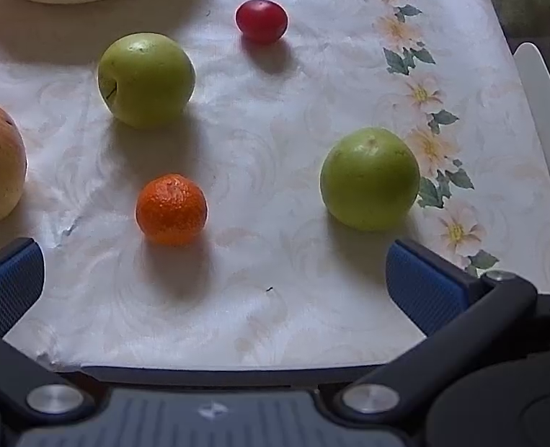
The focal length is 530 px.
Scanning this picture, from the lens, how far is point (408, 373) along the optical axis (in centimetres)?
7.0

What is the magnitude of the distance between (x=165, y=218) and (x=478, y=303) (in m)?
0.193

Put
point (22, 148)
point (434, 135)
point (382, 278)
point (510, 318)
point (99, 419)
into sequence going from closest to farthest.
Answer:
point (99, 419), point (510, 318), point (22, 148), point (382, 278), point (434, 135)

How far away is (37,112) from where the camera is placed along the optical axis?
0.302 metres

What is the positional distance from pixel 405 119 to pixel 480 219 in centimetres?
7.9

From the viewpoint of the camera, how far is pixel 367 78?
1.108 feet

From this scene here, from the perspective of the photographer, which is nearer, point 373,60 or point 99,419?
point 99,419

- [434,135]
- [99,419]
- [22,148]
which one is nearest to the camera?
[99,419]

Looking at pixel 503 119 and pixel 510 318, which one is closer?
pixel 510 318

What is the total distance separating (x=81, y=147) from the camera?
29.6 centimetres

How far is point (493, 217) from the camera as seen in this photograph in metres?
0.298

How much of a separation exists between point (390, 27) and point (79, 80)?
218 mm

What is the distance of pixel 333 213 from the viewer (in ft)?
0.928

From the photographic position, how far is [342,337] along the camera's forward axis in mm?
265

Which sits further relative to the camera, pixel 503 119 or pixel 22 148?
pixel 503 119

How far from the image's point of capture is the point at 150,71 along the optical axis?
27.1 cm

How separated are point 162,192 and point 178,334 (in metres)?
0.071

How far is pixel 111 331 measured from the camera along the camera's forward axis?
0.254 metres

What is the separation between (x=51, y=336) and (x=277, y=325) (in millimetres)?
111

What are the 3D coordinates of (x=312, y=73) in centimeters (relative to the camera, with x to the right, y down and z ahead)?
(2.5, -9.5, 33.4)

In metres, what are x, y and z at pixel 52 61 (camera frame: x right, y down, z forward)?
(-0.145, -0.103, 0.319)

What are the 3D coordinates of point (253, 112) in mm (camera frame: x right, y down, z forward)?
(-13, -66, 318)

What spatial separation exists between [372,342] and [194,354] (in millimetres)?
87
